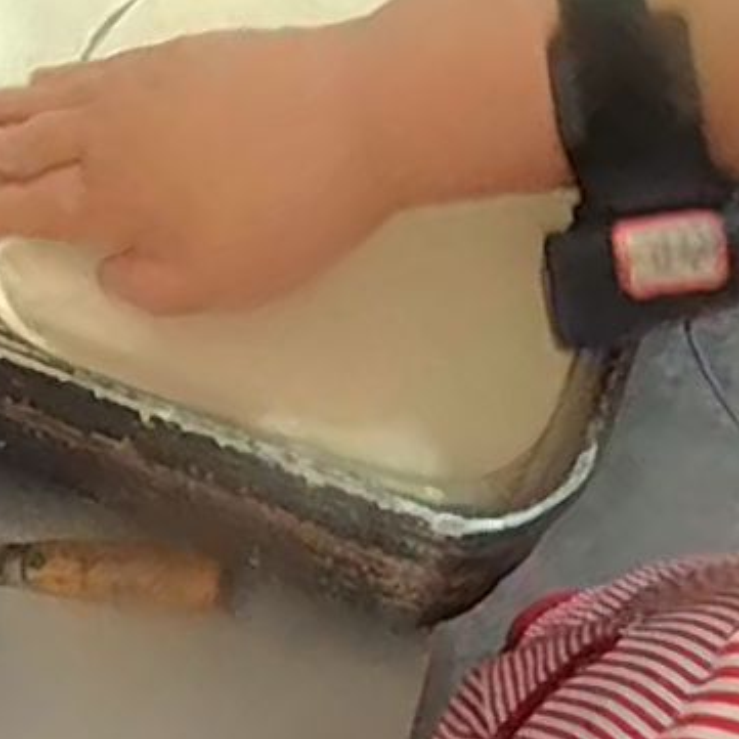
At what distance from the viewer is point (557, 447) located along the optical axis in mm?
358

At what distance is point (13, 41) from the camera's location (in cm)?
40.7

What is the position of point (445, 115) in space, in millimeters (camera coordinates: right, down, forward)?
(20, -68, 309)

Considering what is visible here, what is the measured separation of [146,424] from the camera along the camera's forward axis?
1.122ft

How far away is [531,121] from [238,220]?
85 millimetres

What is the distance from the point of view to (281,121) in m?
0.32

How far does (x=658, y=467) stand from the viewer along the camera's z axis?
4.449ft

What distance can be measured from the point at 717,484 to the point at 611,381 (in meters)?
1.06

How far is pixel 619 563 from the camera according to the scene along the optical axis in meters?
1.36

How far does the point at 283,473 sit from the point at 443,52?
12.6 centimetres

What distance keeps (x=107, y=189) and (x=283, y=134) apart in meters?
0.06

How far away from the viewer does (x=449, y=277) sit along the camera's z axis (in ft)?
1.19

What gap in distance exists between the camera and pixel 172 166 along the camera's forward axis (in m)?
0.32

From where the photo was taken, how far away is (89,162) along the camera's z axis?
0.34 metres

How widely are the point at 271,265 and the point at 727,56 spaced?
133mm

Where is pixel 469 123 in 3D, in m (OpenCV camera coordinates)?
(0.026, -0.066, 0.308)

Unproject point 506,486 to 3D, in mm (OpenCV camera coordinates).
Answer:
(42, 35, 364)

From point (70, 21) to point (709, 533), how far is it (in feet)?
3.63
